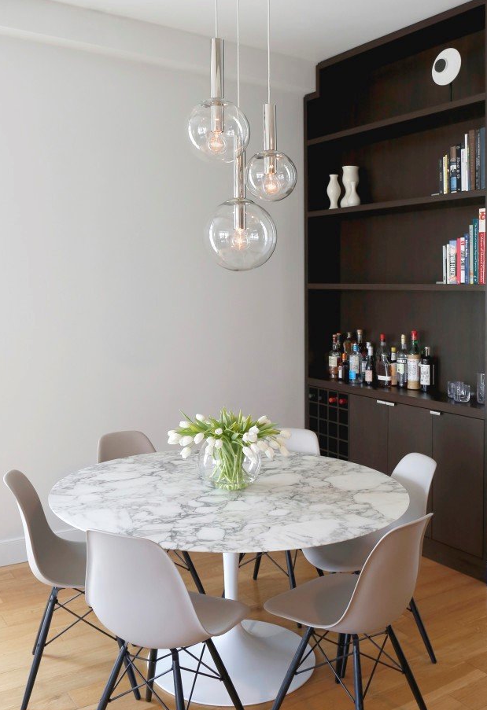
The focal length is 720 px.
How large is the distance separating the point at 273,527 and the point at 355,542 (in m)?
0.75

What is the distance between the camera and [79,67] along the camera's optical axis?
3831 millimetres

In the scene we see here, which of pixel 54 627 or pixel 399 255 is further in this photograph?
pixel 399 255

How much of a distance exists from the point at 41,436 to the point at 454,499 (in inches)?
85.4

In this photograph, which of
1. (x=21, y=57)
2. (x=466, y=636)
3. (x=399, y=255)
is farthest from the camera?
(x=399, y=255)

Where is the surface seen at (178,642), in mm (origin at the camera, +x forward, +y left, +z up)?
(2082, 185, -821)

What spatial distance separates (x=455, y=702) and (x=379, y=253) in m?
2.70

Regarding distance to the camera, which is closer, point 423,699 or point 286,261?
point 423,699

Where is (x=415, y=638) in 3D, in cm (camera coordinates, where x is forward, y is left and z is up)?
(298, -71, -117)

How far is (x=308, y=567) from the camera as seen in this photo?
3789 mm

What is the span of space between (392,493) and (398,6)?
242cm

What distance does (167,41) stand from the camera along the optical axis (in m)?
3.91

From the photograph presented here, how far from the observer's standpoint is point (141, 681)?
2.69 meters

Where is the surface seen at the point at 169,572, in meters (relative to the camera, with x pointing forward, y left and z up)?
(1.99, 0.20, -0.59)

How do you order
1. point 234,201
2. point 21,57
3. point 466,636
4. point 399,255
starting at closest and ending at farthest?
point 234,201, point 466,636, point 21,57, point 399,255

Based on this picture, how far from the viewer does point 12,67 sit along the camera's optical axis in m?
3.65

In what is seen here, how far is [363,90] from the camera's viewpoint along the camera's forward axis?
4.53m

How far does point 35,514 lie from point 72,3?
2.50 metres

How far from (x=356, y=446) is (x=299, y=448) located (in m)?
0.86

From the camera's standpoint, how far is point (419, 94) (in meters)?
4.11

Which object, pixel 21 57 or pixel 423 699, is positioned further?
pixel 21 57

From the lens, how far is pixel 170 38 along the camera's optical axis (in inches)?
154

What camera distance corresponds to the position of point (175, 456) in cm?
318
